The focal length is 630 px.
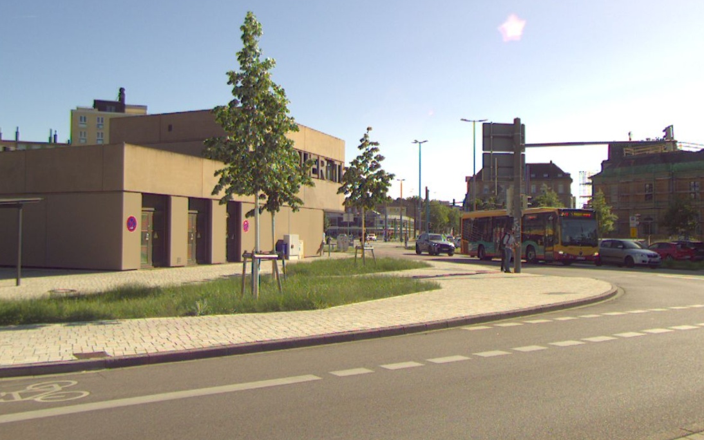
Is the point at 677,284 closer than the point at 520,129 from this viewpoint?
Yes

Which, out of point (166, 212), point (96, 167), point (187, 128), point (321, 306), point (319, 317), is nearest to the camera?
point (319, 317)

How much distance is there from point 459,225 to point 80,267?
29.0 metres

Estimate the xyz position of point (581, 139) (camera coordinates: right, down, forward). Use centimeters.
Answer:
(983, -334, 2795)

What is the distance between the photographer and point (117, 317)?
1022cm

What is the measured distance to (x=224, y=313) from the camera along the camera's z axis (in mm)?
10914

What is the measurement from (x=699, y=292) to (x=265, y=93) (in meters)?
11.3

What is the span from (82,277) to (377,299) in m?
11.0

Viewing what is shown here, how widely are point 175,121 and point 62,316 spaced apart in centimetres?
2354

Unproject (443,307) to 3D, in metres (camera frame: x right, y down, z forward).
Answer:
(1.62, 1.51, 11.50)

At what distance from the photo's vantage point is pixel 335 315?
1059cm

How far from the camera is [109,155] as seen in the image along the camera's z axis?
75.7 ft

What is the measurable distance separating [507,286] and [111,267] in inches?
550

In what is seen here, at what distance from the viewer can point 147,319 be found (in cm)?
1028

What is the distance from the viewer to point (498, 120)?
27.1 metres

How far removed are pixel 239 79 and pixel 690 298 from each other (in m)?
10.7

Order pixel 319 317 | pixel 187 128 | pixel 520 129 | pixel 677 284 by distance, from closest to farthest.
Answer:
pixel 319 317, pixel 677 284, pixel 520 129, pixel 187 128

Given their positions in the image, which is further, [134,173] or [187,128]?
[187,128]

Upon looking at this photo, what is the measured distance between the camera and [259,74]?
13.6 metres

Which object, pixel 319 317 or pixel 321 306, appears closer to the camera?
pixel 319 317

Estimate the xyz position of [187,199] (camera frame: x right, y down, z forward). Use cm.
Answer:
(-724, -86, 2744)

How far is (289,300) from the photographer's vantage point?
40.7 ft

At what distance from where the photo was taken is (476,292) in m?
14.6
